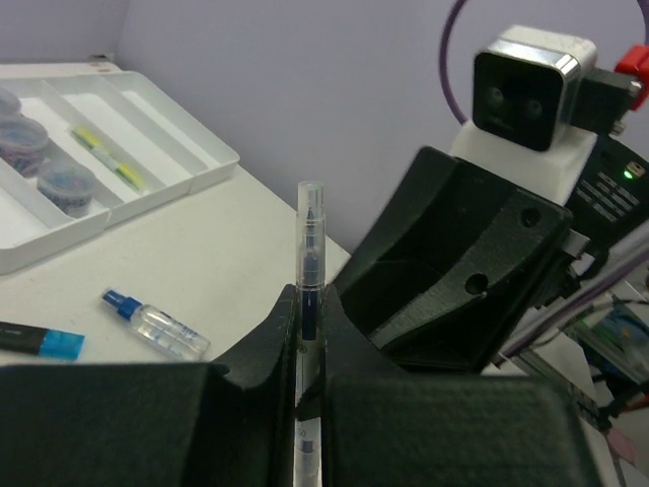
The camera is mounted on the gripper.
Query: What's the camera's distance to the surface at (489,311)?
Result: ~6.5 inches
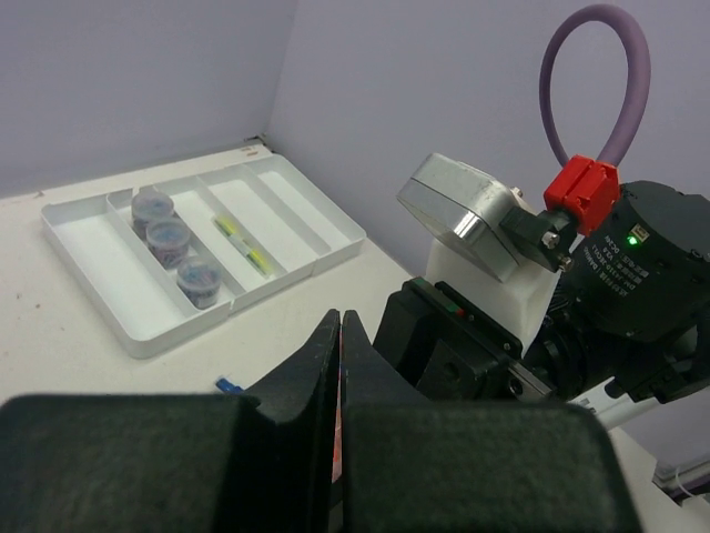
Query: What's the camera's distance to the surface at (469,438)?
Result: ~1.2 inches
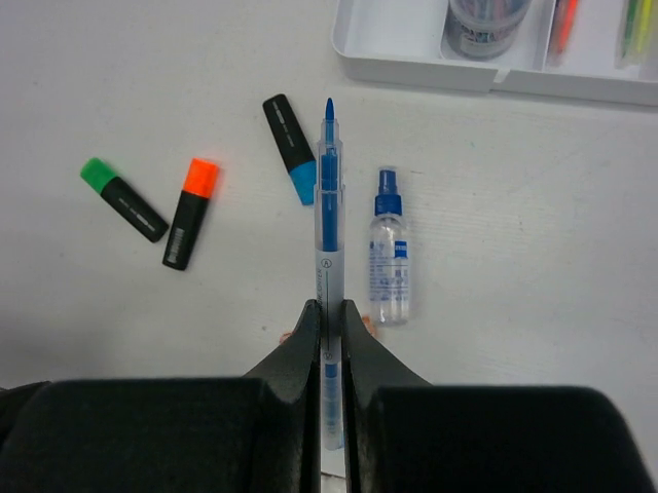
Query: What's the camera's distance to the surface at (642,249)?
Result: ~12.5 inches
